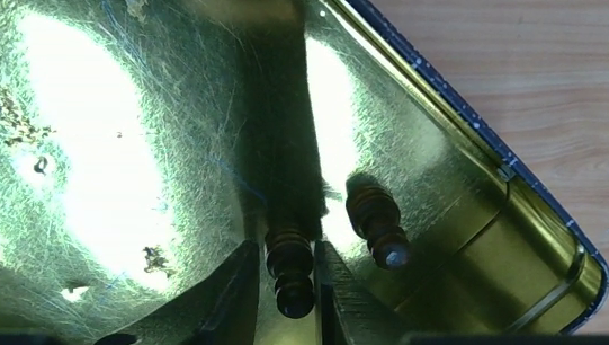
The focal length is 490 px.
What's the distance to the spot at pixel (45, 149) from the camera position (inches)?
The spot at pixel (45, 149) sits about 5.3 inches away.
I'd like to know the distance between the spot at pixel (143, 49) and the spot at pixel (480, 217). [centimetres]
Best guess: 11.6 centimetres.
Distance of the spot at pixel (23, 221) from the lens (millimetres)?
I'd estimate 144 millimetres.
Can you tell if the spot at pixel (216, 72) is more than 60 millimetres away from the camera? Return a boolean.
True
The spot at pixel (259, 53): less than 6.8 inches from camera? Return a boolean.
True
